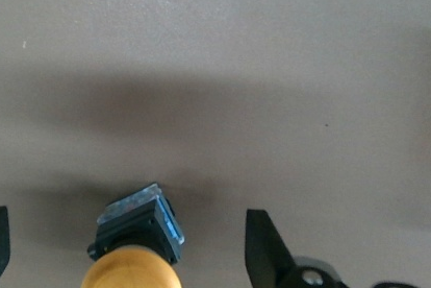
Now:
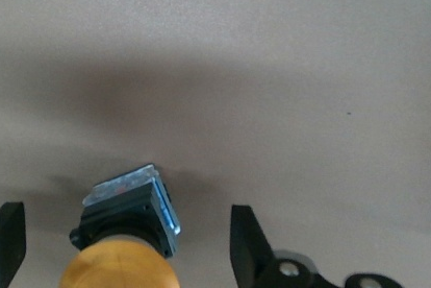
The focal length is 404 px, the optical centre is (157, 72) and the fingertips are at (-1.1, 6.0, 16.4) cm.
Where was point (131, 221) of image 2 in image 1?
[139, 233]
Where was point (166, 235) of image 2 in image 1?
[170, 245]
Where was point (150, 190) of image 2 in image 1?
[154, 206]
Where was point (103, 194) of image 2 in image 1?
[114, 213]
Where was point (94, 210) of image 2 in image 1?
[107, 227]
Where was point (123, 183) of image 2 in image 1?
[131, 201]
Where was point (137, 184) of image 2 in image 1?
[143, 201]
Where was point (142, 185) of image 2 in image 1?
[147, 202]
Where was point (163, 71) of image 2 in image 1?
[161, 95]
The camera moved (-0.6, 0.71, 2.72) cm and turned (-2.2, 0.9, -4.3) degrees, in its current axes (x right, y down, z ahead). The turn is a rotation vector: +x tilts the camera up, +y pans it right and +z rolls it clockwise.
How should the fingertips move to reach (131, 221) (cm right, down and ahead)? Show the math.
Same point in image 1: (139, 233)
Lens distortion: small
With the camera's turn undone = (139, 233) rotated by (2.2, -0.9, 4.3) degrees = (122, 213)
Parallax in x = 122 − 131 = -9 px, too small to triangulate
Depth ≈ 15.3 cm
Right of the camera = (x − centre x) × depth / focal length = (131 − 157) × 15.3 / 404 = -1.0 cm
Down from the camera = (y − centre y) × depth / focal length = (221 − 72) × 15.3 / 404 = 5.6 cm
From the fingertips = (right, down, depth) − fingertips = (-1.0, 5.6, 15.3) − (-1.1, 6.0, 16.4) = (0.1, -0.4, -1.1) cm
Between the fingers? yes
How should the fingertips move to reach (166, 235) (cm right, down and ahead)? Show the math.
Same point in image 1: (170, 245)
Lens distortion: small
With the camera's turn undone = (170, 245) rotated by (2.2, -0.9, 4.3) degrees = (151, 227)
Parallax in x = 151 − 166 = -15 px
Pixels from centre = 151 − 157 = -6 px
Depth = (focal length × move right − pixels from centre × move ahead) / parallax = (404 × (-0.6) − (-6) × 2.72) / (-15) = (-242.4 − (-16.32)) / (-15) = -226.08 / (-15) = 15.1 cm
Right of the camera = (x − centre x) × depth / focal length = (166 − 157) × 15.1 / 404 = 0.3 cm
Down from the camera = (y − centre y) × depth / focal length = (235 − 72) × 15.1 / 404 = 6.1 cm
From the fingertips = (right, down, depth) − fingertips = (0.3, 6.1, 15.1) − (-1.1, 6.0, 16.4) = (1.4, 0.1, -1.3) cm
Between the fingers? yes
